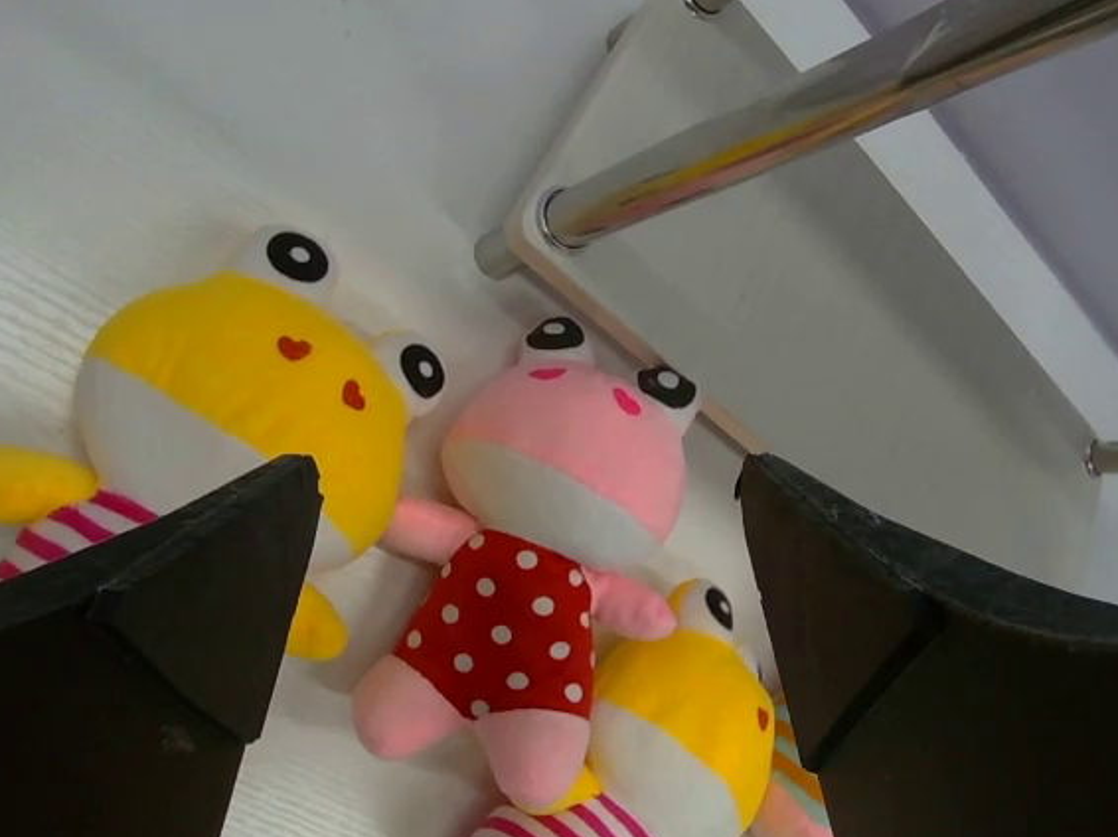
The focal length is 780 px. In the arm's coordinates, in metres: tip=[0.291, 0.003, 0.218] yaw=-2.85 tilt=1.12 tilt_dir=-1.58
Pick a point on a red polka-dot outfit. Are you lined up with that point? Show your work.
Red polka-dot outfit: pixel (498, 634)
Where the gripper would land if it went straight down: (332, 480)
Gap right in the image ≈ 0.075 m
Gap up in the image ≈ -0.060 m
Image right, in the arm's axes = (cos(yaw), sin(yaw)) = (cos(-2.85), sin(-2.85)) = (-0.958, -0.287)
Image up, in the arm's axes = (-sin(yaw), cos(yaw)) = (0.287, -0.958)
Move = gap right * image right + gap up * image up = 0.075 * (-0.958, -0.287) + (-0.060) * (0.287, -0.958) = (-0.089, 0.036) m
Goal = tip + move = (0.291, 0.003) + (-0.089, 0.036) = (0.202, 0.039) m
Distance to move = sqrt((-0.089)^2 + 0.036^2) = 0.096 m
Lined up (within 0.02 m)? 0.096 >= 0.02, so no
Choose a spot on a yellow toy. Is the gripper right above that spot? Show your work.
Yellow toy: pixel (222, 374)
Where the gripper would land if it went straight down: (332, 480)
Gap right in the image ≈ -0.036 m
Gap up in the image ≈ 0.034 m
Image right, in the arm's axes = (cos(yaw), sin(yaw)) = (cos(-2.85), sin(-2.85)) = (-0.958, -0.287)
Image up, in the arm's axes = (-sin(yaw), cos(yaw)) = (0.287, -0.958)
Move = gap right * image right + gap up * image up = -0.036 * (-0.958, -0.287) + 0.034 * (0.287, -0.958) = (0.044, -0.022) m
Goal = tip + move = (0.291, 0.003) + (0.044, -0.022) = (0.335, -0.019) m
Distance to move = sqrt(0.044^2 + (-0.022)^2) = 0.049 m
Lined up (within 0.02 m)? 0.049 >= 0.02, so no
